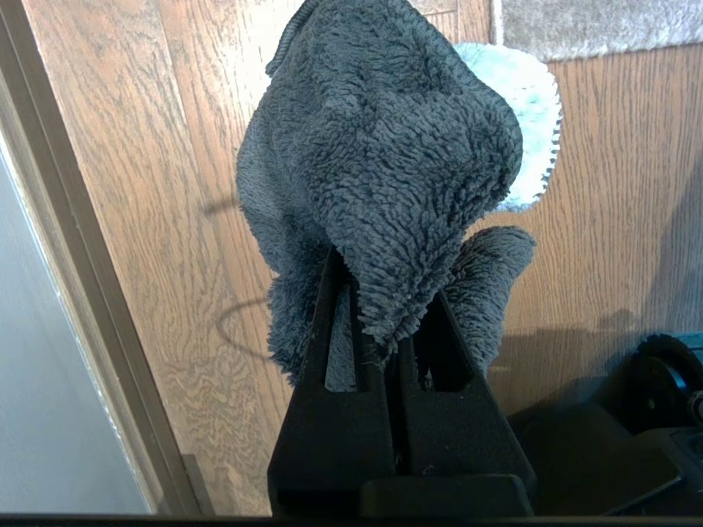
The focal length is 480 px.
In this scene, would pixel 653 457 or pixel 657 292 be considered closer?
pixel 653 457

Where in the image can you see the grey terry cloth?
[377, 162]

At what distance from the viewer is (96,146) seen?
0.45 meters

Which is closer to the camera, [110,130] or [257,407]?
[110,130]

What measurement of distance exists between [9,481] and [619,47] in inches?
24.23

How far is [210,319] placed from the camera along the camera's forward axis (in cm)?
53.3

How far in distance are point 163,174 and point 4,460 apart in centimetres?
27.7

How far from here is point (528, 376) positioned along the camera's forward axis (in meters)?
0.57

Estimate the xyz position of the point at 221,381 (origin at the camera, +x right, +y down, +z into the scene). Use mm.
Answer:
(-158, 143, 567)

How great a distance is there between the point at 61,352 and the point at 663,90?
1.976ft

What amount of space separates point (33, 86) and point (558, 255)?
525 millimetres

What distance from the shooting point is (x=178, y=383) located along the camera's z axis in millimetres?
567

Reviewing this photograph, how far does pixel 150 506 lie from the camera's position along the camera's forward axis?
550 mm

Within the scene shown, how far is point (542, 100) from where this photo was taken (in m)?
0.13

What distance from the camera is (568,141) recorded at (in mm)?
463

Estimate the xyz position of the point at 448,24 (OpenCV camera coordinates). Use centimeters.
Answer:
(8.3, -20.7, 42.0)

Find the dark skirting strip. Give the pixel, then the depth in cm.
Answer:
(76, 241), 44.6 cm

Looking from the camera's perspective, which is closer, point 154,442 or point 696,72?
point 696,72

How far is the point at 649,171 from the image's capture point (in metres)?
0.47
